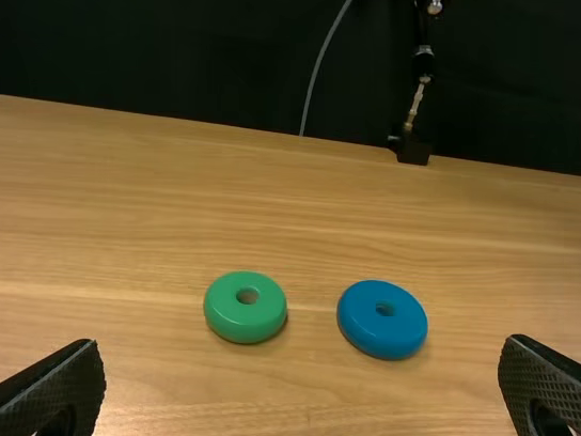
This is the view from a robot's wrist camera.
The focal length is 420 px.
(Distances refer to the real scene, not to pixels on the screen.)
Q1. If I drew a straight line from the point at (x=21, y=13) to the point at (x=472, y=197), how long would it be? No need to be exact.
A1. About 67cm apart.

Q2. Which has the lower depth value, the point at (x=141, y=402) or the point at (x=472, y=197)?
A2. The point at (x=141, y=402) is the nearer one.

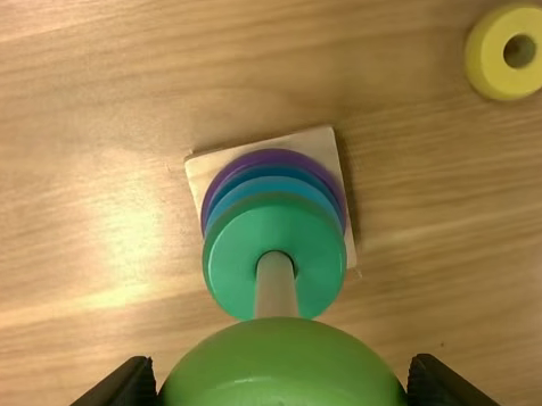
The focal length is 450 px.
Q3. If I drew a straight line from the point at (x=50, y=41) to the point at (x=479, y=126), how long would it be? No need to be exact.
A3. About 25cm apart.

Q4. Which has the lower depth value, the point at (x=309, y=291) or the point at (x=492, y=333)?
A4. The point at (x=309, y=291) is the nearer one.

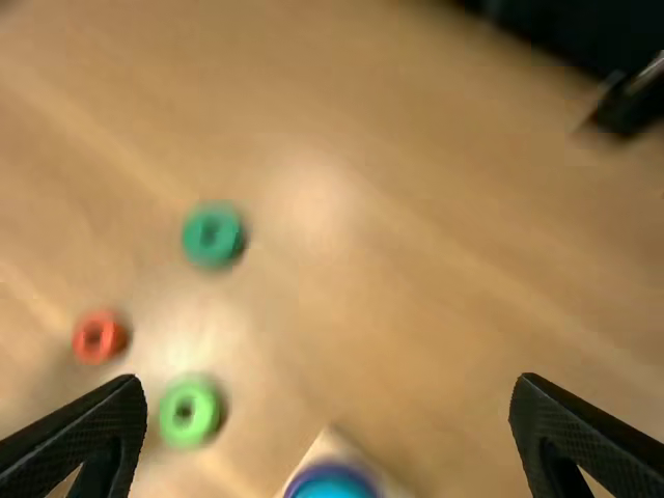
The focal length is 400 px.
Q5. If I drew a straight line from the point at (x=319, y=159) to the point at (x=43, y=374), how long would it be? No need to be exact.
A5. About 34cm apart.

